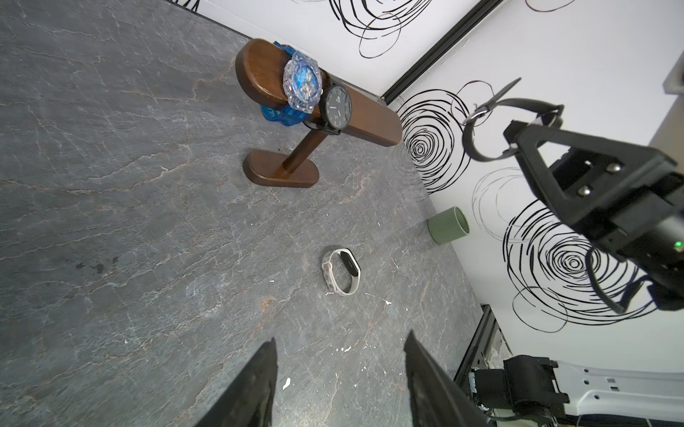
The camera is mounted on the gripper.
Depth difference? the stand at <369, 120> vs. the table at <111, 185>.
about 8.0 cm
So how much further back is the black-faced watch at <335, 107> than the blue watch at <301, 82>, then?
about 4.0 cm
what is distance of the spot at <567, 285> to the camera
about 62.4 cm
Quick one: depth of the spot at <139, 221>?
about 22.6 cm
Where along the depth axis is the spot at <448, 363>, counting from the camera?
about 48.1 cm
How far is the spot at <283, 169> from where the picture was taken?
about 35.5 cm
